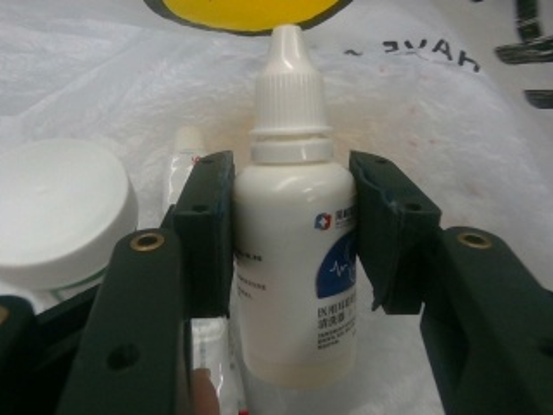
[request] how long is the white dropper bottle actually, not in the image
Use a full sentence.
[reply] The estimated length of the white dropper bottle is 3.9 in.
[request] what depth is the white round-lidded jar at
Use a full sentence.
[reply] The depth at the white round-lidded jar is 3.5 in.
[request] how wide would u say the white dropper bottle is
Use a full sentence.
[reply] The white dropper bottle measures 1.2 in across.
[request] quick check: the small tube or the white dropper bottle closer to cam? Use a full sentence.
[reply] Looking at the small tube and the white dropper bottle, the camera sits closer to the white dropper bottle.
